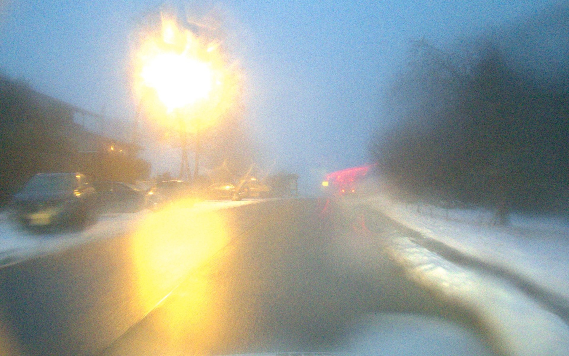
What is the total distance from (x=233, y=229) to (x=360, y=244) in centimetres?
435

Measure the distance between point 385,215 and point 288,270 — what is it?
1233 cm

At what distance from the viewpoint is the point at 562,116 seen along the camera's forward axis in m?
14.2

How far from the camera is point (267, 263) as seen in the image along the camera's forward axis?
8.66 meters

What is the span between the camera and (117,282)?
23.0 ft

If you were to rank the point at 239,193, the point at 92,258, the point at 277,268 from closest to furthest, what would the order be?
the point at 277,268, the point at 92,258, the point at 239,193

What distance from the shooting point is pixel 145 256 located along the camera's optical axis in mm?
9237

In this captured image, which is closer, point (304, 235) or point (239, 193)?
point (304, 235)

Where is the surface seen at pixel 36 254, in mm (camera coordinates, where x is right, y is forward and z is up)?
(-4729, 8955, -1422)

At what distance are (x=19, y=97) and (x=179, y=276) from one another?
2492 centimetres

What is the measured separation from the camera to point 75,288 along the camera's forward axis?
6.66 m

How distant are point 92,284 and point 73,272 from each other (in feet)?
3.66

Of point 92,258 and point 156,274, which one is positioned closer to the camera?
point 156,274

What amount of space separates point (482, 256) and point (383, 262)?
1.87m

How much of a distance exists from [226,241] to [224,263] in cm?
305

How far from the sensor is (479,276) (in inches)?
264

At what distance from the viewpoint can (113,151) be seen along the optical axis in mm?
37036

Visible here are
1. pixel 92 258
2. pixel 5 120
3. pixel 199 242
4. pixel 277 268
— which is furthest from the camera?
pixel 5 120

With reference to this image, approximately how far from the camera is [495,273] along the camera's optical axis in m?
7.34

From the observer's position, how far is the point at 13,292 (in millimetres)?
6436

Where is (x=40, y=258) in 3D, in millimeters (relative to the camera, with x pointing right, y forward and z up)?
(-4662, 8956, -1489)

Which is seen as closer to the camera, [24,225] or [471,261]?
[471,261]

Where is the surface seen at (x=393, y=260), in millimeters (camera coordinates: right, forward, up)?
(2120, 9766, -1648)
